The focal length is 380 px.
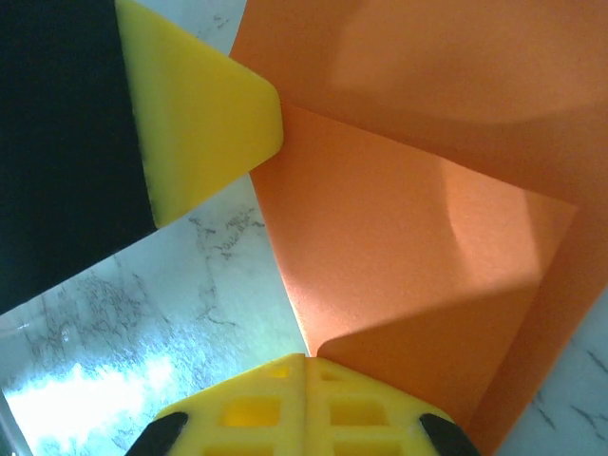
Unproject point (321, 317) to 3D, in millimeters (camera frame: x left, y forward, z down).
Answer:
(-4, 91, 21)

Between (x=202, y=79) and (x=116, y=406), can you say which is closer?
(x=202, y=79)

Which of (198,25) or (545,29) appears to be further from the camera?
(198,25)

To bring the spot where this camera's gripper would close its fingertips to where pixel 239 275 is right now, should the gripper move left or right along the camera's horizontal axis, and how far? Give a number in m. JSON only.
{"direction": "left", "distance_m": 0.019}

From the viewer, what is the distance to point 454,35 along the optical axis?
6.9cm

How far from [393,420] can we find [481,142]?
0.051 m

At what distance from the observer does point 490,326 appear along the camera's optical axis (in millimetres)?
69

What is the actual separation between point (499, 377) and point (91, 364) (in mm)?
168

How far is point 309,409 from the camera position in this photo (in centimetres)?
6.5

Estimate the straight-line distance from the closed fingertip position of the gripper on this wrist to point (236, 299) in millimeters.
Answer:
30

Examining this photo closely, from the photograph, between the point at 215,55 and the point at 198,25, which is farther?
the point at 198,25

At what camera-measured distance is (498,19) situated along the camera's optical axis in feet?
0.211

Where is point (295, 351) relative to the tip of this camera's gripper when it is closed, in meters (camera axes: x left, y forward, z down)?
(0.003, 0.005, -0.005)

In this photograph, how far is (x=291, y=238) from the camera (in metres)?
0.094

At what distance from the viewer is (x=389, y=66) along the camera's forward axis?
7.6 centimetres

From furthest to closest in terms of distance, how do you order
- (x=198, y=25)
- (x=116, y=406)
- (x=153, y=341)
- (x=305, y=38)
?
(x=116, y=406), (x=153, y=341), (x=198, y=25), (x=305, y=38)

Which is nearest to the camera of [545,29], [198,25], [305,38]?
[545,29]

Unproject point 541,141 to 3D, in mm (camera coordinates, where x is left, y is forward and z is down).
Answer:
(-40, 62, -15)

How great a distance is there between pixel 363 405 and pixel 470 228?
0.039 metres

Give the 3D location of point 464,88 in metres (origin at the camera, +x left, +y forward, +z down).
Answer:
(-0.030, 0.068, -0.026)

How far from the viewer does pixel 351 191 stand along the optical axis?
83mm

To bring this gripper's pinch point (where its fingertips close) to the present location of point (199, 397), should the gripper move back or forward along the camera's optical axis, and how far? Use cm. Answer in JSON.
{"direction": "back", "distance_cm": 2.4}

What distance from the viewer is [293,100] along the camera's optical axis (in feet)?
0.301

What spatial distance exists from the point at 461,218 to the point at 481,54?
0.030 metres

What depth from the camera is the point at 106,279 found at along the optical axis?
0.153 m

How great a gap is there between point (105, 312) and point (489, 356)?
0.481ft

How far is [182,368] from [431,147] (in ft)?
0.348
